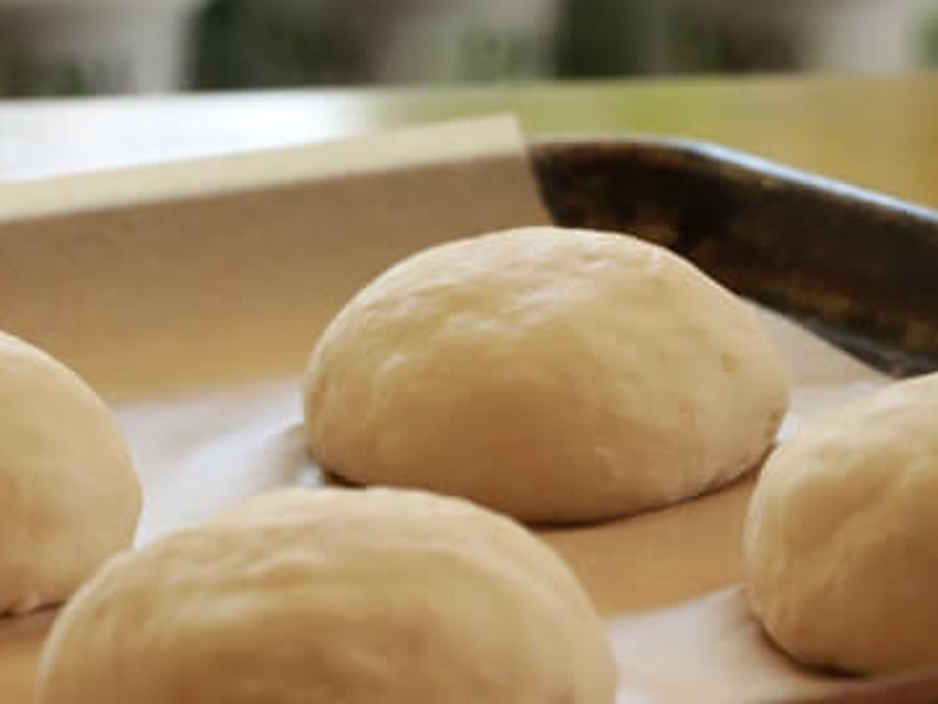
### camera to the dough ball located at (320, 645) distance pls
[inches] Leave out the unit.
18.5

